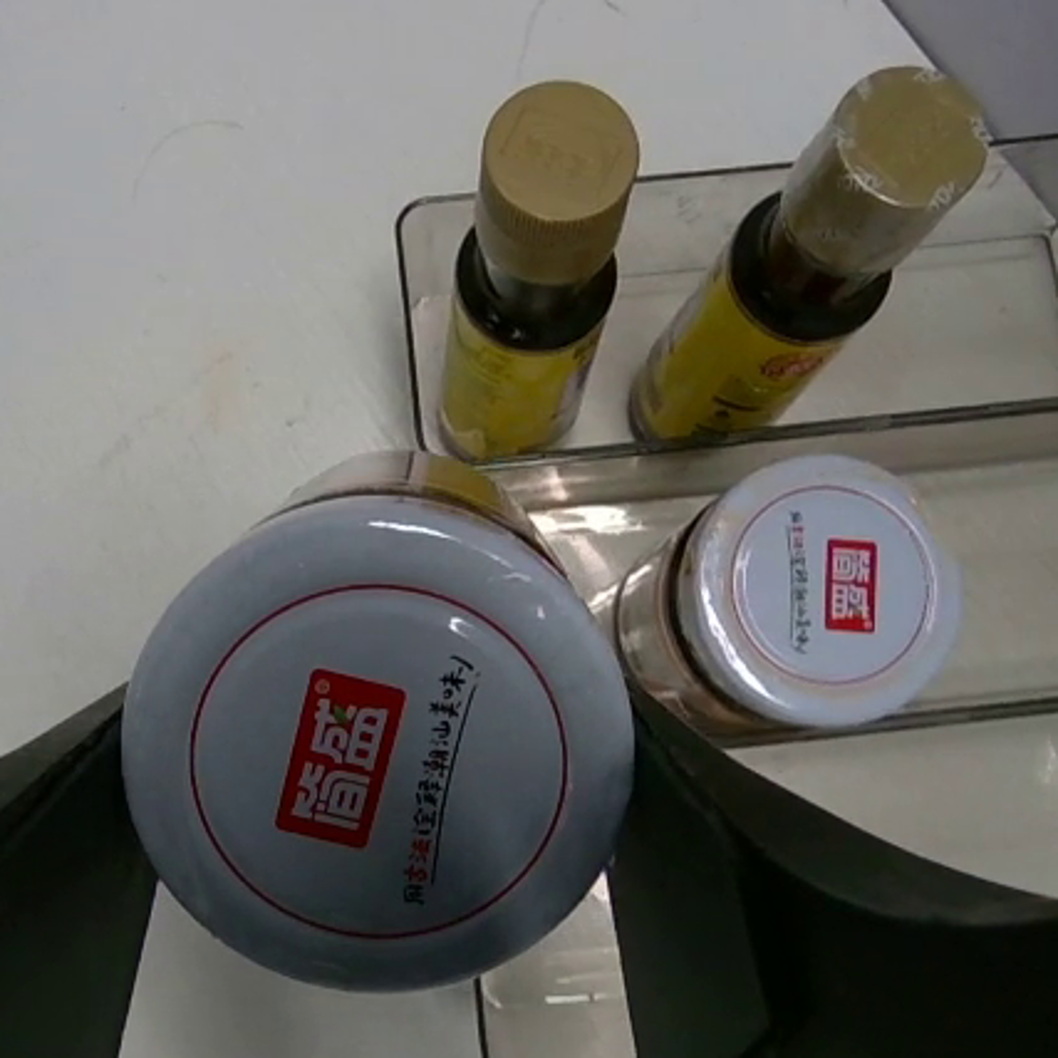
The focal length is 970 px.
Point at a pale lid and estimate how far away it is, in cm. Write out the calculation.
Location: (816, 585)
Opposite edges: (743, 480), (885, 713)
Span in pixels = sqrt((885 - 743)**2 + (713 - 480)**2) = 273 px
Physical span ~ 6.0 cm
Depth = focal length * physical span / span in pixels = 970 * 6.0 / 273 = 21.3 cm
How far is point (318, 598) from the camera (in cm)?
10.7
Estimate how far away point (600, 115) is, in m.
0.172
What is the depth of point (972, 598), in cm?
31.1
